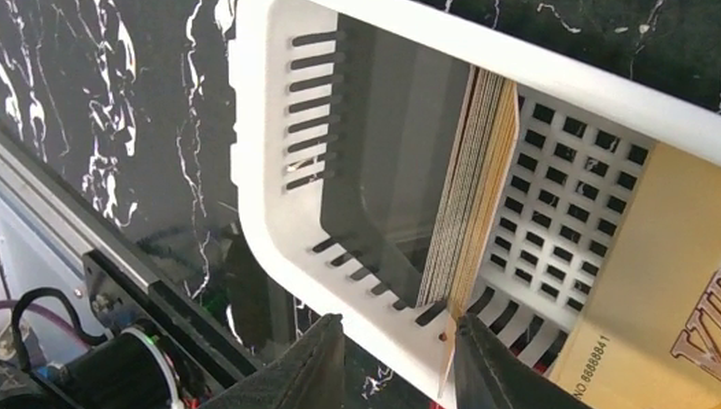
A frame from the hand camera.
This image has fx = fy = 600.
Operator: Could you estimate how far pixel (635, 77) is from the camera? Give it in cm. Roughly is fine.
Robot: 15cm
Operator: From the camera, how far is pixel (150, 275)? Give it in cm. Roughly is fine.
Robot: 40cm
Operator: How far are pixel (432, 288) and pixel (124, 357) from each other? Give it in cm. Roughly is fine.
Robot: 27cm
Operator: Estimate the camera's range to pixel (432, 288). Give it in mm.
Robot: 195mm
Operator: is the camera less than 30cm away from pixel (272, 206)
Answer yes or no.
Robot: yes
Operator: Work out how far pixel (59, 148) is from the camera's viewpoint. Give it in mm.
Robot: 417mm
